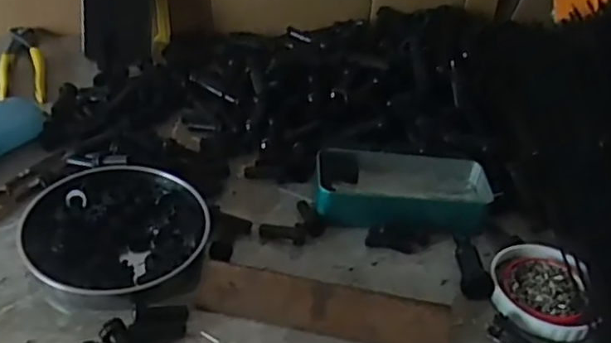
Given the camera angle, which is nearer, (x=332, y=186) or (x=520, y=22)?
(x=332, y=186)

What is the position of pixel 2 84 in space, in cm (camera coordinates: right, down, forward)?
(-32.7, -9.3, 69.2)

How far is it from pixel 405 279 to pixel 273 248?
11.1 cm

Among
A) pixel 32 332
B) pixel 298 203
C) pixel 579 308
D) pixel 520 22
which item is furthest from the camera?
pixel 520 22

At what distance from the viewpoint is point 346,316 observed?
0.474m

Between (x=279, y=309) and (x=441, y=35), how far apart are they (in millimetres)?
446

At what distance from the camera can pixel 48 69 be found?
74.7cm

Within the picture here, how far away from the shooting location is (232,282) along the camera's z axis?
0.476m

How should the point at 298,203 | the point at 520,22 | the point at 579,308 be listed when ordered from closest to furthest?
the point at 579,308
the point at 298,203
the point at 520,22

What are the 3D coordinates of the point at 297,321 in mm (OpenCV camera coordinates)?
(-6, 109, 471)

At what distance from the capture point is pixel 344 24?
2.746 ft

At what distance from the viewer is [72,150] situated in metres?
0.610

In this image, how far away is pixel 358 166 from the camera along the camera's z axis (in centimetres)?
60.9

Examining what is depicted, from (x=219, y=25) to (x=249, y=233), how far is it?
38.1 cm

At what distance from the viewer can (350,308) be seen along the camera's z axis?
0.473 metres

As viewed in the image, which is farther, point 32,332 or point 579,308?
point 579,308

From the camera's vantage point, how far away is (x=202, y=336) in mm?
457

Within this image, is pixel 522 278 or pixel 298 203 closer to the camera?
pixel 522 278

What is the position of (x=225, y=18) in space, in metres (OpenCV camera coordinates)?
(-0.103, -0.196, 0.835)

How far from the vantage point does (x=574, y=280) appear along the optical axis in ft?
1.708

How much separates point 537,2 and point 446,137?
30.8 centimetres

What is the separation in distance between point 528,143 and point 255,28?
38.0 centimetres

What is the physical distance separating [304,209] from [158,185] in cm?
12.8
